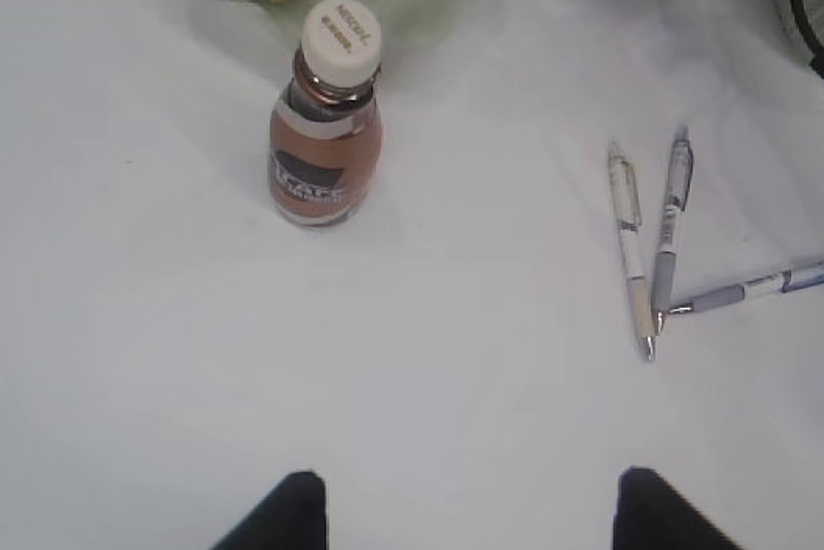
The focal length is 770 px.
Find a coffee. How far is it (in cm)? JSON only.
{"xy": [325, 130], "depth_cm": 35.3}
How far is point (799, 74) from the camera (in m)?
0.57
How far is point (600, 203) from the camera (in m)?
0.51
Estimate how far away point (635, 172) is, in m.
0.52
